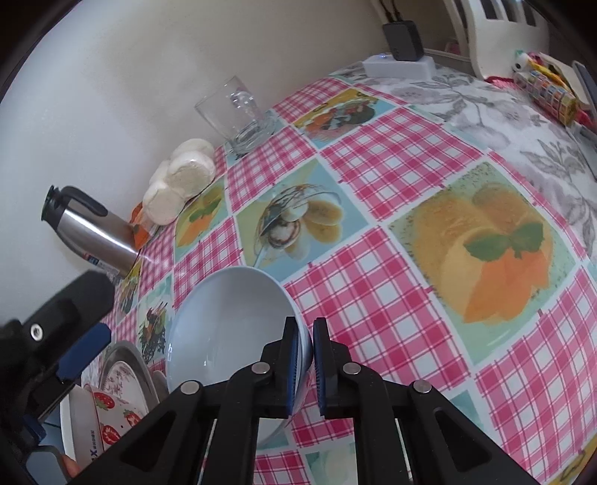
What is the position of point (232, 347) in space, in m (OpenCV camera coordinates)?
(-0.048, 0.057, 0.144)

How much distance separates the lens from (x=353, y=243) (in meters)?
0.17

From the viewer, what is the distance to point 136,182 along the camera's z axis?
16.54 inches

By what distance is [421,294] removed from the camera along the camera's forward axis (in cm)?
12.9

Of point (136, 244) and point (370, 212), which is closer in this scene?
point (370, 212)

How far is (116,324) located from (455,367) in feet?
1.76

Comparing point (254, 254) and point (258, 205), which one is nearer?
point (254, 254)

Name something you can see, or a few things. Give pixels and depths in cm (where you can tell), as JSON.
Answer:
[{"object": "tray", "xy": [130, 358], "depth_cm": 16.5}, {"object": "strawberry-patterned bowl", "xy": [108, 421]}]

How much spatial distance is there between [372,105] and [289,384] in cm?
30.7

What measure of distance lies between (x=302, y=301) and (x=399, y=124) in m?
0.21

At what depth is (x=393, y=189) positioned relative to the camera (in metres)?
0.17

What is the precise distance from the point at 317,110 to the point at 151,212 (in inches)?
12.39

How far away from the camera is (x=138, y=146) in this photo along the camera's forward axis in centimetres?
36.3

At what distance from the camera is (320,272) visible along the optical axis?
17.2 cm

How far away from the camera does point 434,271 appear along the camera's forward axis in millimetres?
130

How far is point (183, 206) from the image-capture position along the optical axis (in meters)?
0.35

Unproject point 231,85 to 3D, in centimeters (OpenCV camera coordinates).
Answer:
(-10.0, -24.7, 23.6)

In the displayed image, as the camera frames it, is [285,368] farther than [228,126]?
No
